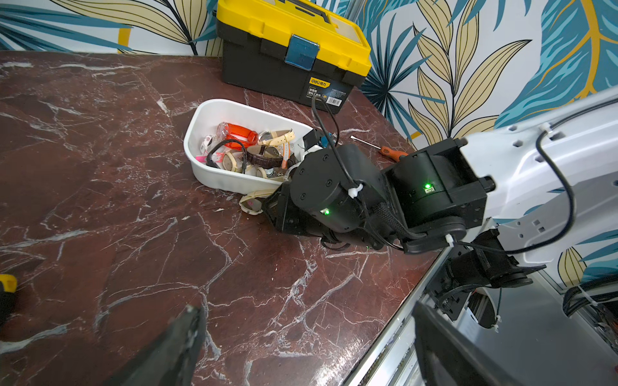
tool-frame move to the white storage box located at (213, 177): 14.5 cm left, 4.2 cm down, 24.3 cm forward
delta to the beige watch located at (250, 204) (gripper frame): 10.0 cm left, 10.1 cm down, 26.6 cm forward
